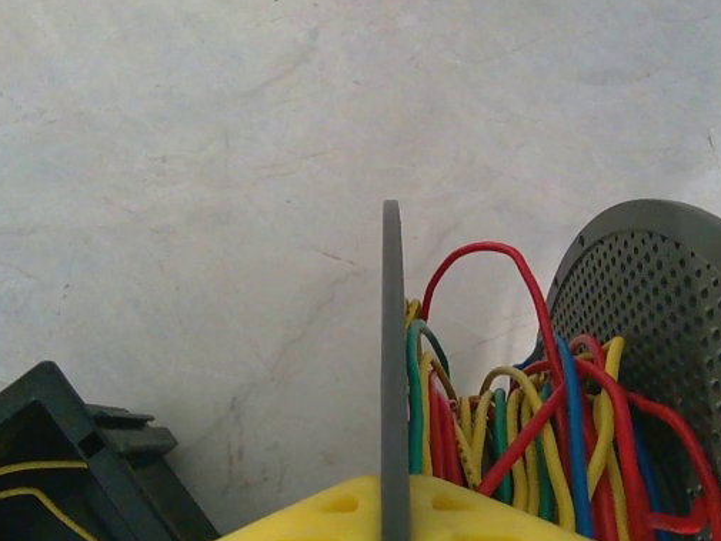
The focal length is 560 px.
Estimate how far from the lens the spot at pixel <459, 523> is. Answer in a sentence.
Looking through the camera, the spot at pixel <459, 523> is about 7.1 centimetres away.
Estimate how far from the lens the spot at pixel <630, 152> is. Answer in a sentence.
Looking through the camera, the spot at pixel <630, 152> is about 31.0 centimetres away.
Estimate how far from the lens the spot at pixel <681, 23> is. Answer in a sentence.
Looking through the camera, the spot at pixel <681, 23> is about 33.6 centimetres away.
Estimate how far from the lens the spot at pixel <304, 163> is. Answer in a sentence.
Looking through the camera, the spot at pixel <304, 163> is about 30.8 centimetres away.
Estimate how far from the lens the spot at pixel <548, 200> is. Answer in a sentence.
Looking through the camera, the spot at pixel <548, 200> is about 30.2 centimetres away.
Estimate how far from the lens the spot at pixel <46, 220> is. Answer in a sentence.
Looking through the camera, the spot at pixel <46, 220> is about 29.8 centimetres away.
